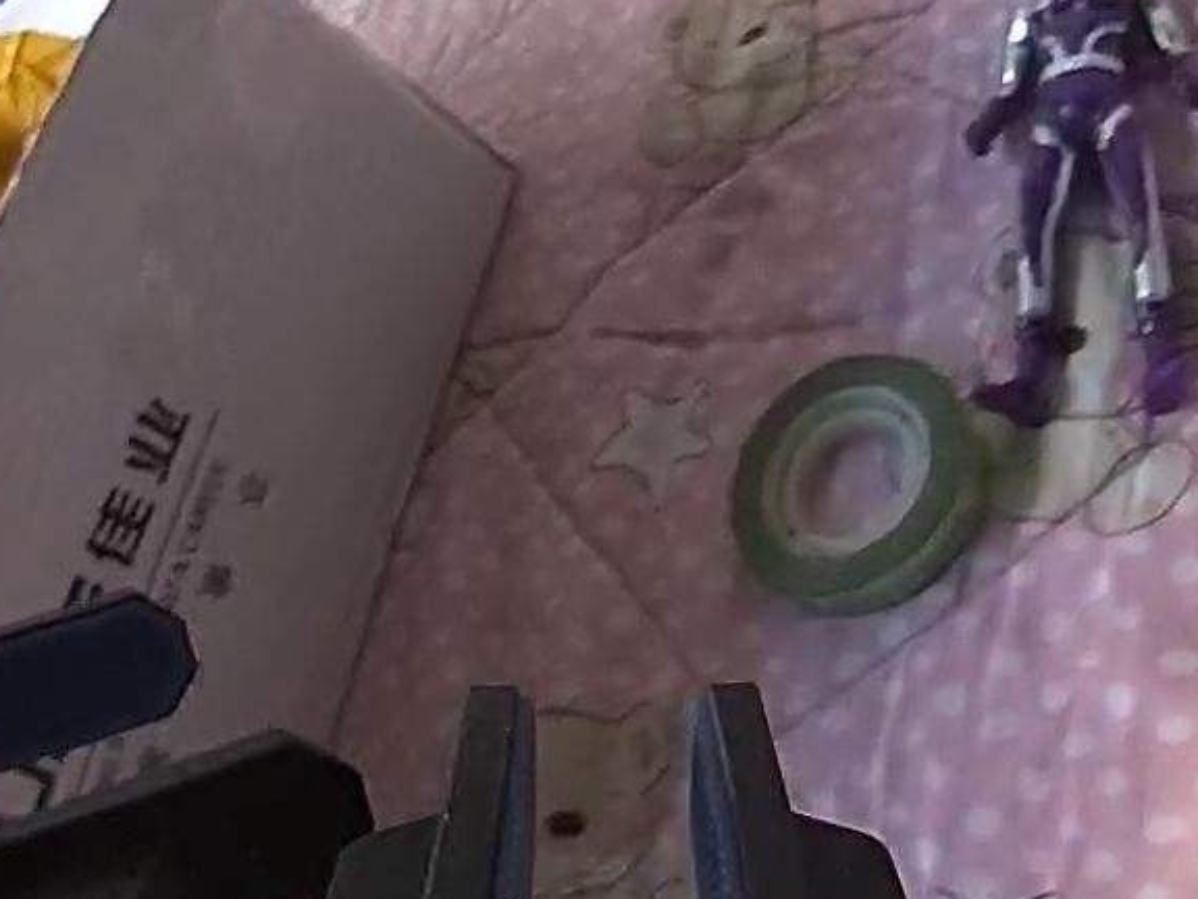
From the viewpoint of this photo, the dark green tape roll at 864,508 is 0.229 metres away.
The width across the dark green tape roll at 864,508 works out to 0.050 metres.
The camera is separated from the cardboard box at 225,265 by 0.262 metres.
